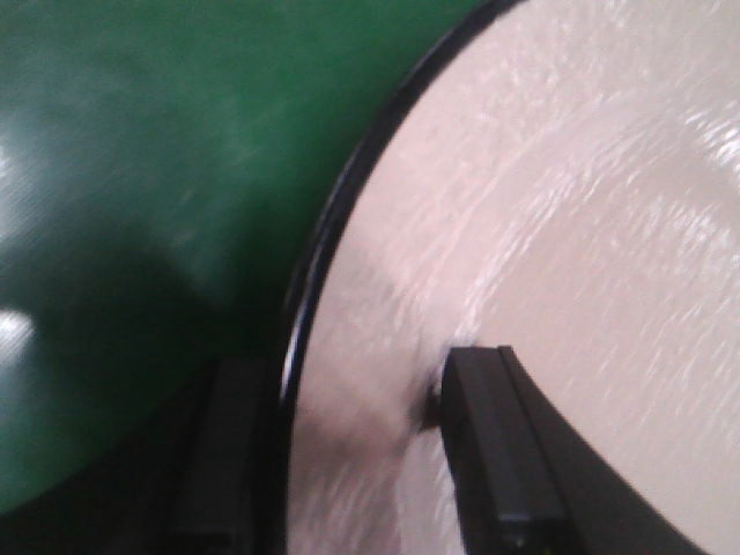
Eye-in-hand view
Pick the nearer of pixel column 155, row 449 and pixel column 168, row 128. pixel column 155, row 449
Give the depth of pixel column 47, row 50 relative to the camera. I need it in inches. around 4.1 in
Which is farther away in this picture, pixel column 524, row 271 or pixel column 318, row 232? pixel column 524, row 271
